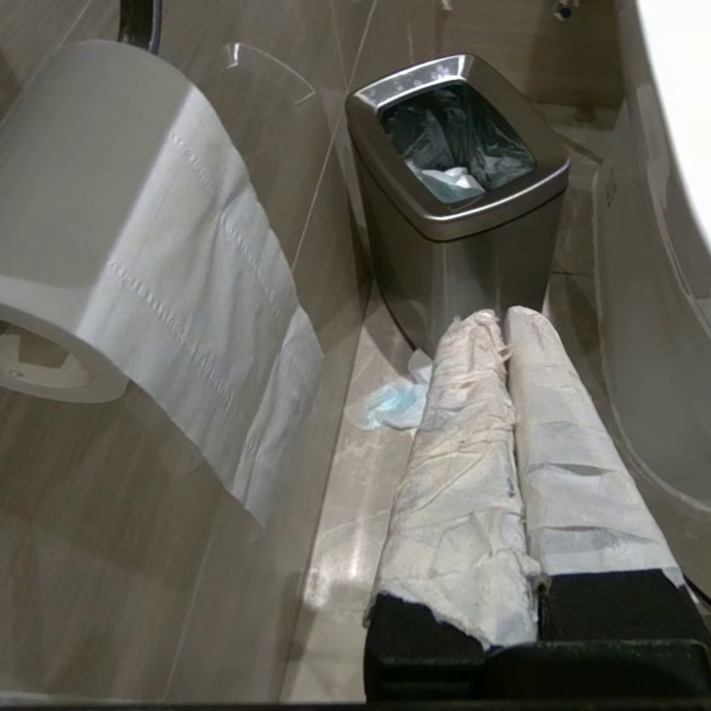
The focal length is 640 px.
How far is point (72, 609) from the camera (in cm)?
33.1
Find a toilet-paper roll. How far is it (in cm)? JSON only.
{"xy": [102, 240], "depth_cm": 18.6}
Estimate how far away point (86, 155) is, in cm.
19.2
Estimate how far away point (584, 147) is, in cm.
107.3
